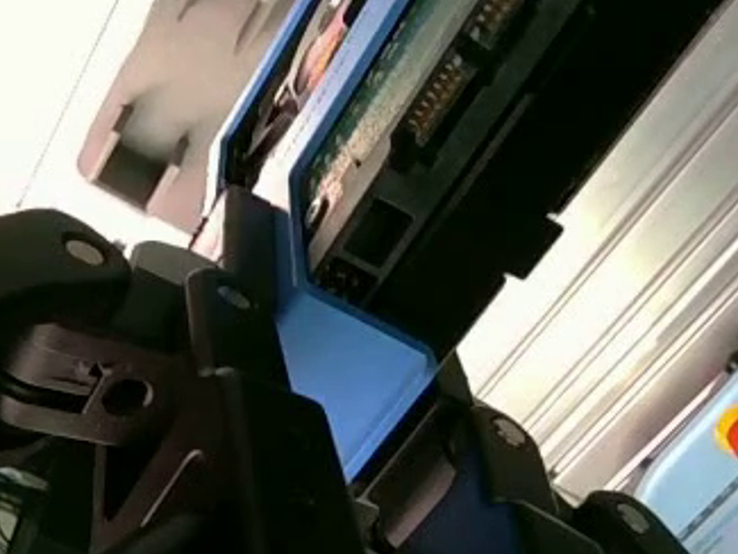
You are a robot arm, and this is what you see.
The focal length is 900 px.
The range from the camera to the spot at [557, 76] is 12.0 centimeters.
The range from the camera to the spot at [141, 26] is 44.5 centimeters.
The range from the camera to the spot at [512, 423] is 13.6 centimeters.
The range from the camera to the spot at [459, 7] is 12.4 centimeters.
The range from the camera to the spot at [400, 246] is 13.1 centimeters.
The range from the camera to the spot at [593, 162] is 12.5 centimeters.
